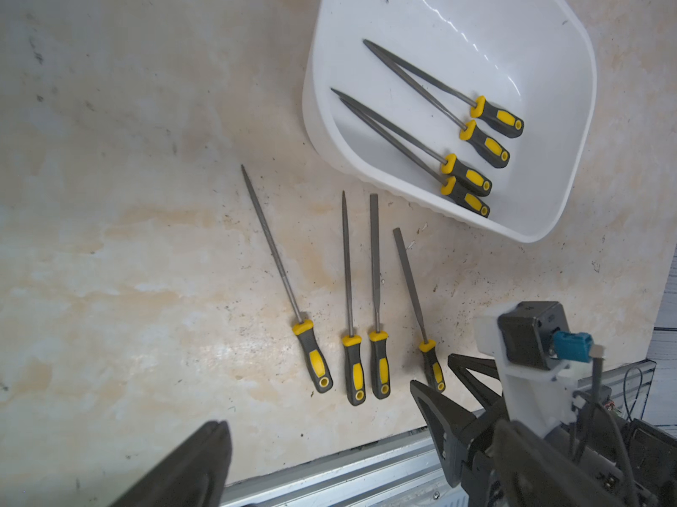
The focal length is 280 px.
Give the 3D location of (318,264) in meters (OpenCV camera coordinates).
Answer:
(-0.015, 0.009, 0.231)

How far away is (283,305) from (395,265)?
4.20 inches

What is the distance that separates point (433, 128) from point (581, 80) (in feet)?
0.421

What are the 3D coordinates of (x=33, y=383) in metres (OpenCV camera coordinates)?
(-0.178, 0.071, 0.172)

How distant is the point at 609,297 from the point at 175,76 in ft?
2.027

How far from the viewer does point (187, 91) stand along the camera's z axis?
0.597 ft

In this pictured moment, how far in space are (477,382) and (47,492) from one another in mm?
327

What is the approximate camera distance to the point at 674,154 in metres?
0.451

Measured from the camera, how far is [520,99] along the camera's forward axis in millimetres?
279

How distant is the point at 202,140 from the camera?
189mm

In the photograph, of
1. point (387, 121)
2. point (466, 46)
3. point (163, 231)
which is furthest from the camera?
point (466, 46)

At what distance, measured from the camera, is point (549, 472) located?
63 millimetres

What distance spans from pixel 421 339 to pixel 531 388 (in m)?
0.127

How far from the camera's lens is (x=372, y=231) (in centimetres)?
24.4

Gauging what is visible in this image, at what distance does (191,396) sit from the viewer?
8.13 inches

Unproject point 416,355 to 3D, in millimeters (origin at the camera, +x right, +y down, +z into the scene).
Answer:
(82, 101, 288)

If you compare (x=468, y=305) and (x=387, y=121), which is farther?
(x=468, y=305)

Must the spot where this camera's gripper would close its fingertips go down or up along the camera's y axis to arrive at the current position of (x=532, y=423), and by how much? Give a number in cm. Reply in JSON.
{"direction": "down", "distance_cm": 4.6}

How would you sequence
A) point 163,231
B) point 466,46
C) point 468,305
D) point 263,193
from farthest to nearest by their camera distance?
point 468,305, point 466,46, point 263,193, point 163,231

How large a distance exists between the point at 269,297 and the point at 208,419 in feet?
0.316

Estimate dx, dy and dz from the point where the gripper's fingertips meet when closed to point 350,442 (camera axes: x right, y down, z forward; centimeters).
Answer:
(0.7, 12.0, 17.8)

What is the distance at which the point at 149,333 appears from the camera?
19.1 cm

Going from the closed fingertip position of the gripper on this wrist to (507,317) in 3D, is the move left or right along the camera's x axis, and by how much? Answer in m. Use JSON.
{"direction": "right", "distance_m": 0.098}

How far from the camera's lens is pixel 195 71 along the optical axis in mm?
182

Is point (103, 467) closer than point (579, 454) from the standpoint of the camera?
No

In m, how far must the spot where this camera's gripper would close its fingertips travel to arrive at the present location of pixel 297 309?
0.136

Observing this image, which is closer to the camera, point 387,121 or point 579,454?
point 579,454
